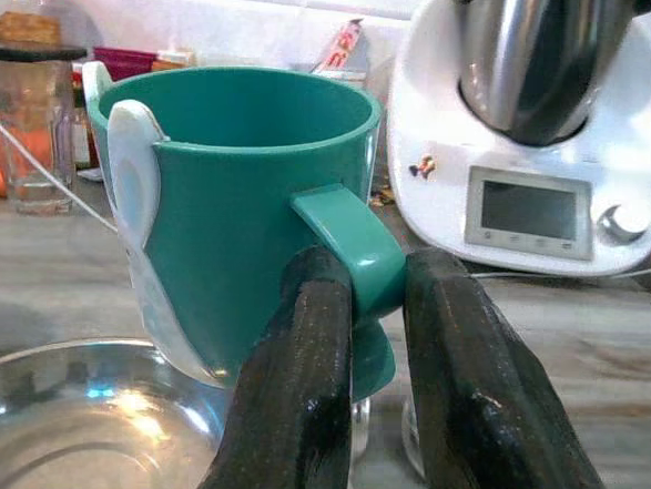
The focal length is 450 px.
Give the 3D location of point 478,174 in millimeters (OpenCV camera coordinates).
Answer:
(163, -74, 476)

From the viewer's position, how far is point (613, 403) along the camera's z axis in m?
0.296

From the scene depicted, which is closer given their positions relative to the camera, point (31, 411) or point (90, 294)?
point (31, 411)

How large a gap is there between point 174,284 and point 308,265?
0.166 feet

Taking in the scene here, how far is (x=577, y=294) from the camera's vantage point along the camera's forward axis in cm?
44.5

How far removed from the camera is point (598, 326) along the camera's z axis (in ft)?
1.274

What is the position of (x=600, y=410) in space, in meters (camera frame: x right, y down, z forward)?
(0.179, 0.108, 0.288)

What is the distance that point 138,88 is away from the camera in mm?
150

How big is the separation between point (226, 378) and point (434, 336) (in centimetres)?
9.2

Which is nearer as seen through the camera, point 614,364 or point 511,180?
point 614,364

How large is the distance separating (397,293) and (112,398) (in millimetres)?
196

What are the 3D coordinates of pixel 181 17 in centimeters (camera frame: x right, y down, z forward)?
(-21.6, -34.2, 67.7)

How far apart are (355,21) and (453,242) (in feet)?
1.279

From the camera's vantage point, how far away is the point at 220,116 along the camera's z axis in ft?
0.573

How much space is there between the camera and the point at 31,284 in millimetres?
354

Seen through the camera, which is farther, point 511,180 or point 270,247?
point 511,180

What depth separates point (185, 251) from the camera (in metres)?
0.115

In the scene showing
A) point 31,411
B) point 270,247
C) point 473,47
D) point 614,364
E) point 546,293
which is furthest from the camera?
point 473,47

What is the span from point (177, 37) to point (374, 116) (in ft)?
2.188

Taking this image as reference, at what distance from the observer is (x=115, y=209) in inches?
4.82

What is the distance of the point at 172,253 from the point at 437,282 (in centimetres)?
7.1

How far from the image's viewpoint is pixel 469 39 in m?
0.519

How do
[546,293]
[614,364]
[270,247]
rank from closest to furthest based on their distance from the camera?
[270,247]
[614,364]
[546,293]
